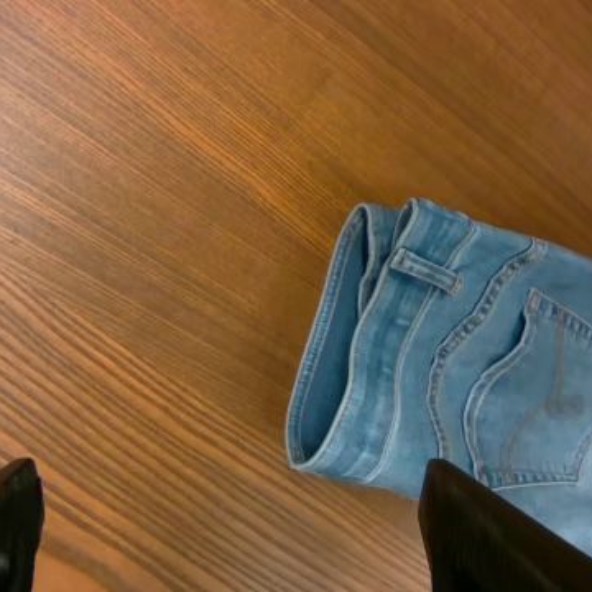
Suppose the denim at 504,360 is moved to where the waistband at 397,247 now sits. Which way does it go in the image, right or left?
left

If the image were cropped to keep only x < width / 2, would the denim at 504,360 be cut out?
yes

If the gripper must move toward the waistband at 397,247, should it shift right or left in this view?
right

